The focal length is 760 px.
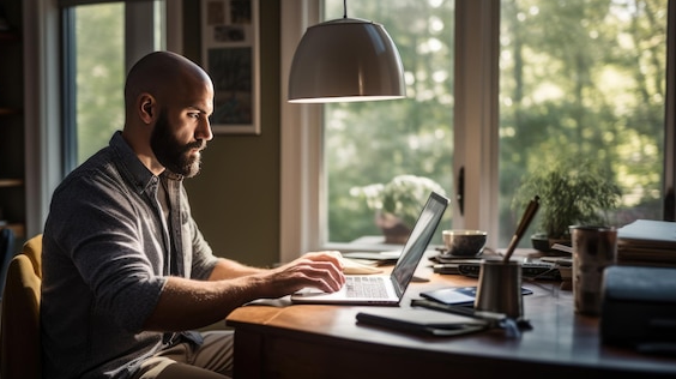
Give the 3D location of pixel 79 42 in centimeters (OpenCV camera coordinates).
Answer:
(-136, -77, 400)

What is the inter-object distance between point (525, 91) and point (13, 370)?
7.32ft

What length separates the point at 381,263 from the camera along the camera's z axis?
2402 millimetres

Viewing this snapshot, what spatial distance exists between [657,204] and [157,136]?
78.9 inches

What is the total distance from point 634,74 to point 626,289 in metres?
1.93

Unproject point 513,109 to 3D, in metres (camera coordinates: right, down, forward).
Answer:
(0.74, -0.34, 3.19)

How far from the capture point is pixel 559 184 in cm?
276

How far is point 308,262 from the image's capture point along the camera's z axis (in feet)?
6.04

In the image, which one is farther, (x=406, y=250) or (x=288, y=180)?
(x=288, y=180)

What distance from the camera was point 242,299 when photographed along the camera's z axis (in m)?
1.70

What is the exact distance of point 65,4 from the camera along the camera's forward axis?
3939 mm

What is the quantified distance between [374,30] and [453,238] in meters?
0.70

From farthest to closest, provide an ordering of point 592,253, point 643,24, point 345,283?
point 643,24
point 345,283
point 592,253

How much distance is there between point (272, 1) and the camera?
3398 millimetres

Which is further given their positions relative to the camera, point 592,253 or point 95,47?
point 95,47

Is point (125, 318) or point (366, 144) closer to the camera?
point (125, 318)

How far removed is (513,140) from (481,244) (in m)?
0.96

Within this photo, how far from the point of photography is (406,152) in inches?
132

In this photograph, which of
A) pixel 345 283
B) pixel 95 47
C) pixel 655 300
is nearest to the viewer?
pixel 655 300

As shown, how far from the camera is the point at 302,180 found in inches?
133

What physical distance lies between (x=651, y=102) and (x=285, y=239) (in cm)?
163

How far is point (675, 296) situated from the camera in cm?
127

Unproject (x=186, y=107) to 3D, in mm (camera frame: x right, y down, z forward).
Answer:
(-409, -221, 2050)
